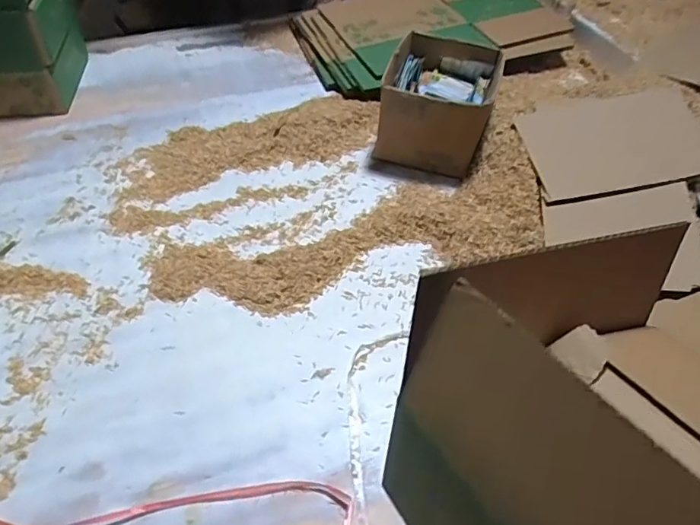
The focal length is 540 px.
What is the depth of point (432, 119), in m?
0.758
